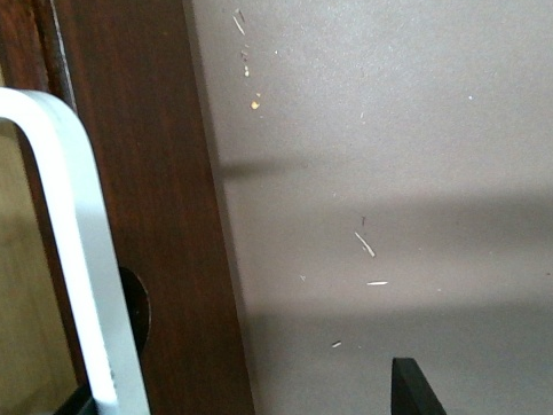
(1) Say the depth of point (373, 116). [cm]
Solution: 23.5
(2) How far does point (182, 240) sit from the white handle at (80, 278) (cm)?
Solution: 10.3
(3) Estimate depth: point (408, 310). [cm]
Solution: 25.3
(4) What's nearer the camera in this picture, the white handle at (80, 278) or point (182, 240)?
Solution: white handle at (80, 278)
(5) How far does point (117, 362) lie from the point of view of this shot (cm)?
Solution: 12.3
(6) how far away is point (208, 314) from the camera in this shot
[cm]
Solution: 23.8
